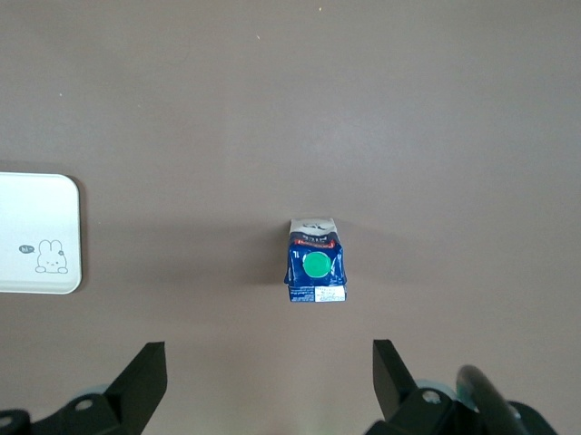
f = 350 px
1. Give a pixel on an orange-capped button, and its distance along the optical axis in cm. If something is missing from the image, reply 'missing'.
missing
